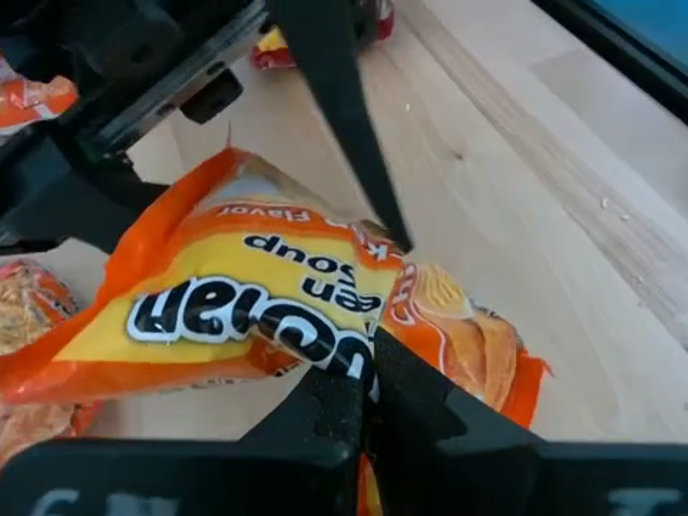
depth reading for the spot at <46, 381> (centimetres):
8.7
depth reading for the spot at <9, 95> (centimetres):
31.2
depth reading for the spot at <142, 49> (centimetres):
12.6
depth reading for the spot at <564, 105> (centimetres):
29.1
